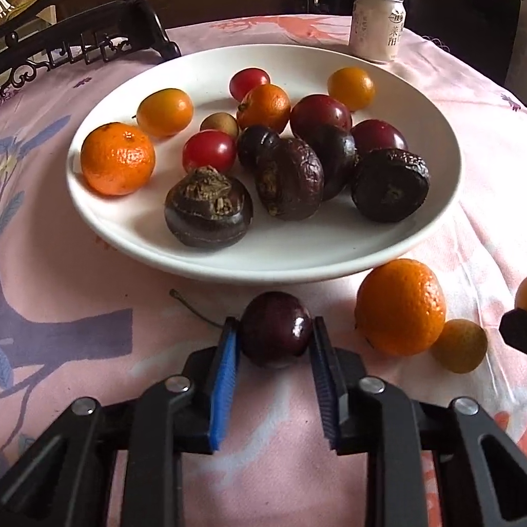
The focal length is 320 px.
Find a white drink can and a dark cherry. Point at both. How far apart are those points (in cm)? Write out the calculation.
White drink can: pixel (376, 24), depth ≈ 28.8 cm
Dark cherry: pixel (274, 326), depth ≈ 10.8 cm
Offset in the image plane ≈ 30.9 cm
Depth offset = 28.8 − 10.8 = 18.0 cm
Total distance = √(offset in the image plane² + depth offset²) = √(30.9² + 18.0²) = 35.8 cm
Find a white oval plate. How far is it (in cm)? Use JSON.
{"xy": [331, 245], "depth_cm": 15.5}
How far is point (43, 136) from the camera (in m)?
0.227
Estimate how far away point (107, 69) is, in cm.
32.6
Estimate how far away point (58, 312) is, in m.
0.135
